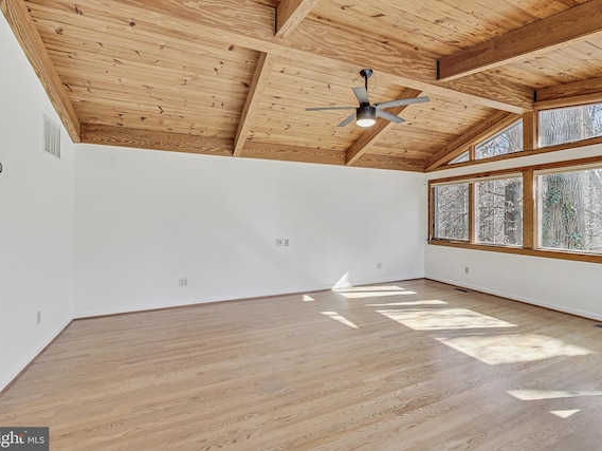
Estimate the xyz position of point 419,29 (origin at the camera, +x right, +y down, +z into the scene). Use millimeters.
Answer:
(1150, -1902, 3010)

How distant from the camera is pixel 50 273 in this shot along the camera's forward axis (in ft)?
10.9

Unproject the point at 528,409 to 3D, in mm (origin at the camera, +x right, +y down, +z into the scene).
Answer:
(1558, 1259, 2096)

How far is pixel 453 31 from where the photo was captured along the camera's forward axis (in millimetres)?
3017

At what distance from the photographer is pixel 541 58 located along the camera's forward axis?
3.46 m

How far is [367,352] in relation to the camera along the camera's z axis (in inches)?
120

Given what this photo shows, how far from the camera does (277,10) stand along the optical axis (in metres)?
2.70

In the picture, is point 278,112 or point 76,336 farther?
point 278,112

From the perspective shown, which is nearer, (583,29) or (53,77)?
(583,29)

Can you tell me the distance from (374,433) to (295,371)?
931 millimetres

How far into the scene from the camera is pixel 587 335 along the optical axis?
11.0 feet

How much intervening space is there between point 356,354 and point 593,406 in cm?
174

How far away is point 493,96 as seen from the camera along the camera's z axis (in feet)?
13.2

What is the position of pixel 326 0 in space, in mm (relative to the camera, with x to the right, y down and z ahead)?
(218, -1894, 2652)

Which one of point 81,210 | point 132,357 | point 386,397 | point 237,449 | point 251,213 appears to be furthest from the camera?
point 251,213

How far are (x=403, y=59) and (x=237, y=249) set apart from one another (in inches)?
135

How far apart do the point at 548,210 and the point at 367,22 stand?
381 centimetres

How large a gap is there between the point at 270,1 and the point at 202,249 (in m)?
3.30

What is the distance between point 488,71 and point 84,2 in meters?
4.23

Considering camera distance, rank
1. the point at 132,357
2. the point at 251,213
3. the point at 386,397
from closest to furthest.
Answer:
the point at 386,397 → the point at 132,357 → the point at 251,213

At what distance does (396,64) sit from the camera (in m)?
3.29

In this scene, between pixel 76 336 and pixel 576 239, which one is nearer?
pixel 76 336

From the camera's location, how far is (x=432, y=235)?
6519 mm
